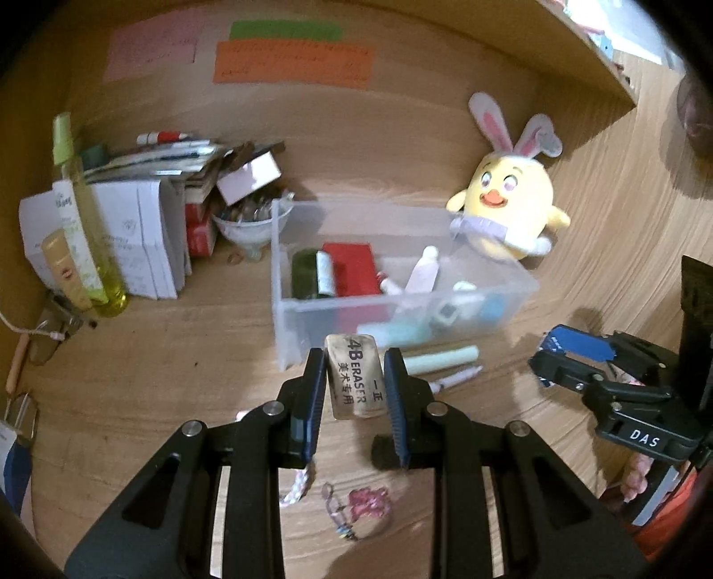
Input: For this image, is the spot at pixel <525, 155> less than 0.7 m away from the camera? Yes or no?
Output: yes
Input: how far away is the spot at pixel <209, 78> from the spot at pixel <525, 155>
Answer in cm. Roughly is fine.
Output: 47 cm or so.
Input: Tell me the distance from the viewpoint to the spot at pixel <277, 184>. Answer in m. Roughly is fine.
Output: The depth is 0.37 m.
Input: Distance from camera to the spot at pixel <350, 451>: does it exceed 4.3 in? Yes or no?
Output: yes
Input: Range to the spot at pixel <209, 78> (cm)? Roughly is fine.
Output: Depth: 23 cm.
